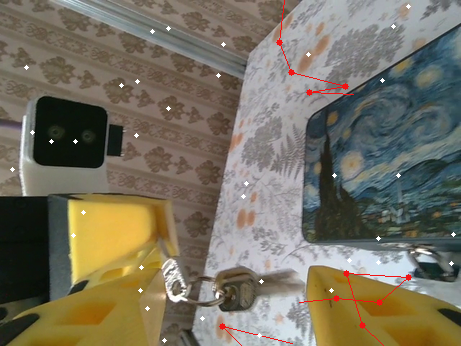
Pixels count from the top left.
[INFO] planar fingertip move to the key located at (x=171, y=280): 2.4 centimetres left and 0.8 centimetres down.
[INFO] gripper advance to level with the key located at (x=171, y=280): 0.8 centimetres.
